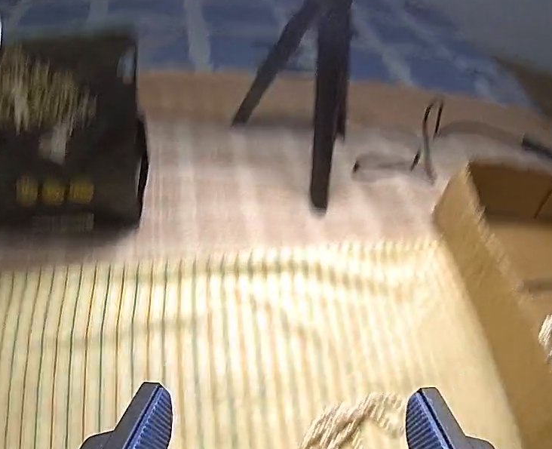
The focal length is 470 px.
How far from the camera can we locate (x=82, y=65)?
0.241 m

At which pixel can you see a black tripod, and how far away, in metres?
[322, 101], 0.349 metres

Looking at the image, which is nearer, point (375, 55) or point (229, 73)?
point (229, 73)

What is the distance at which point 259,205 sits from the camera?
367 millimetres

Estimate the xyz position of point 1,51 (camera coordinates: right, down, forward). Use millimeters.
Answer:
(-156, -103, 221)

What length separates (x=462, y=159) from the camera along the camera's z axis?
0.470m

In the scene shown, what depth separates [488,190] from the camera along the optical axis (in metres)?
0.375

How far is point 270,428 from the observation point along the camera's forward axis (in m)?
0.241

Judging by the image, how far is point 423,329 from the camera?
0.305 m

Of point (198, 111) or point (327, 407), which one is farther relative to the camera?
point (198, 111)

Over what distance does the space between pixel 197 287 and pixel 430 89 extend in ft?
1.550

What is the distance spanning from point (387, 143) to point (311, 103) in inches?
3.71

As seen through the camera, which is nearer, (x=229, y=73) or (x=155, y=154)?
(x=155, y=154)

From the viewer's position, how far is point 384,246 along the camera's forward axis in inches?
13.83

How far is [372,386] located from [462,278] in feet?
0.401

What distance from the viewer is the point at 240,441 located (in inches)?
9.18

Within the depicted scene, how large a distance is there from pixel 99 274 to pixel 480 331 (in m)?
0.271

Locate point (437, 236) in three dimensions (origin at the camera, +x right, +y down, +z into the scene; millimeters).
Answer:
(136, 8, 377)
